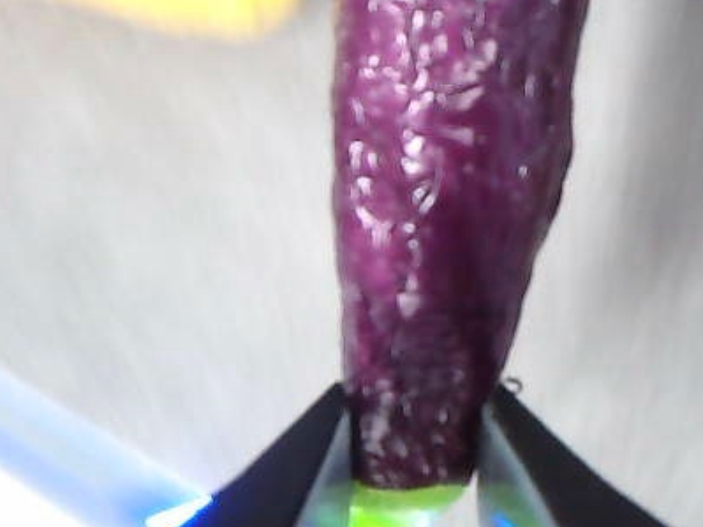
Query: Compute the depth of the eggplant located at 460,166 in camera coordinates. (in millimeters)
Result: Approximately 99mm
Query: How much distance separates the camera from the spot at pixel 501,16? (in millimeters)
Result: Approximately 93mm
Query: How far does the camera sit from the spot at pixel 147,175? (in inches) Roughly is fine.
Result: Approximately 11in
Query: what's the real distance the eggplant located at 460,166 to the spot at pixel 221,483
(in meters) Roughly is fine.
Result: Approximately 0.20m
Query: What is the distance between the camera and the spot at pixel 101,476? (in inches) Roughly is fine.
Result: Approximately 11in
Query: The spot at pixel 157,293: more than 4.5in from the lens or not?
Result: Yes
